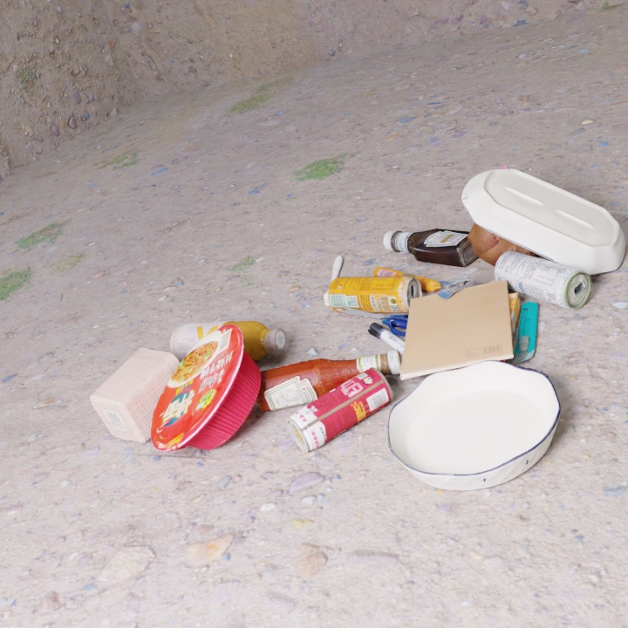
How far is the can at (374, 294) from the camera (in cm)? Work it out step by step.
Edge pixels: (326, 294), (422, 294)
True size ≈ 15.3 cm
Size in the image = 422 - 326 = 96 px
Focal length ≈ 800 px
Depth = focal length · true size / size in the image = 800 · 15.3 / 96 = 127.5 cm
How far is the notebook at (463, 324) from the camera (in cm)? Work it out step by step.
Edge pixels: (404, 341), (512, 320)
True size ≈ 15.2 cm
Size in the image = √((512 - 404)² + (341 - 320)²) = 110 px
Depth = focal length · true size / size in the image = 800 · 15.2 / 110 = 110.5 cm
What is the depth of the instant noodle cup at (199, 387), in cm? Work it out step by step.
Edge pixels: (237, 327), (158, 450)
True size ≈ 19.7 cm
Size in the image = √((237 - 158)² + (450 - 327)²) = 146 px
Depth = focal length · true size / size in the image = 800 · 19.7 / 146 = 107.9 cm
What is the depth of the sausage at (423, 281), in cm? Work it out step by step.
Edge pixels: (373, 271), (441, 289)
True size ≈ 11.8 cm
Size in the image = √((441 - 373)² + (289 - 271)²) = 70 px
Depth = focal length · true size / size in the image = 800 · 11.8 / 70 = 134.9 cm
